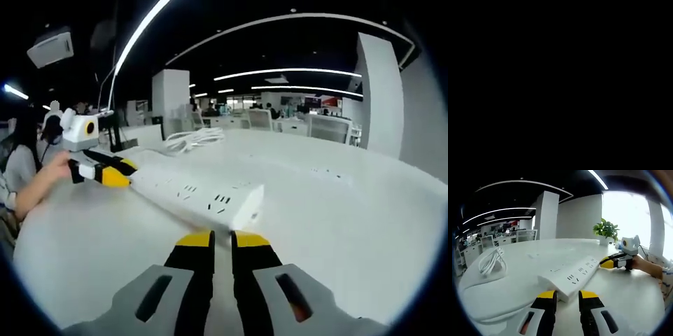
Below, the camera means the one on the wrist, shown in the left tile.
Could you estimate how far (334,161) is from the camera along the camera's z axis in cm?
33.3

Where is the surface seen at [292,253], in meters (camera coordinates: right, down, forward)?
(0.067, 0.082, 0.115)

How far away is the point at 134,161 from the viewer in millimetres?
391

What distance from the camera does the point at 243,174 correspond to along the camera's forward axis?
0.928ft

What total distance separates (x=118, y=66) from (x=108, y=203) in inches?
175.54

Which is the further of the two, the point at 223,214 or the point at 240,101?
the point at 240,101

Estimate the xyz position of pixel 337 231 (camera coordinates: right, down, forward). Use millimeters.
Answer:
(135, 75, 126)

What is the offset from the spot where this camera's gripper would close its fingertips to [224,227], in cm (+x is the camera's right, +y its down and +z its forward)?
(-1.0, 0.1, 0.6)

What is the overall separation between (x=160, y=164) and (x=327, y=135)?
1358 millimetres

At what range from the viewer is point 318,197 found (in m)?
0.19

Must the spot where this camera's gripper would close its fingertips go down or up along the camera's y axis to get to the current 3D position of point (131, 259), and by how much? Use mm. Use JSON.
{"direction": "down", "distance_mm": 34}

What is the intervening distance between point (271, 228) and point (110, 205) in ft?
0.79

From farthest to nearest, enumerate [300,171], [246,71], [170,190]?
[246,71] → [300,171] → [170,190]

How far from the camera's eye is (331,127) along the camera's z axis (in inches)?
40.77

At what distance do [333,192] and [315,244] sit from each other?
12.3 centimetres

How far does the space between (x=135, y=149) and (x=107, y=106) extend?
26.6 cm

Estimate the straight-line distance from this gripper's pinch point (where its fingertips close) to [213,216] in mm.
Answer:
28

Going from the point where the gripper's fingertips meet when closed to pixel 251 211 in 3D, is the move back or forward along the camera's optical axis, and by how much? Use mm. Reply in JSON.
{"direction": "forward", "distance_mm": 31}

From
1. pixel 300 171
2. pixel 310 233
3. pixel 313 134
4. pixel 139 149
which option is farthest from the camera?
pixel 313 134

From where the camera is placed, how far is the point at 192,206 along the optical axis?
0.16m

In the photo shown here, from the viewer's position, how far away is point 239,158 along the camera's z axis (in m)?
0.37

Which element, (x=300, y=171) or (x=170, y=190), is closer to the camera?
(x=170, y=190)

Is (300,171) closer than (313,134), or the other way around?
(300,171)

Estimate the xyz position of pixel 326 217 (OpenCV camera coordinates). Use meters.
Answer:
(0.130, 0.063, 0.149)

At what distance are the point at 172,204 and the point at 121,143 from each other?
2.682 ft

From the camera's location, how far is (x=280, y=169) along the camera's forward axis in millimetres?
294

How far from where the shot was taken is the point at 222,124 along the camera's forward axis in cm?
278.8
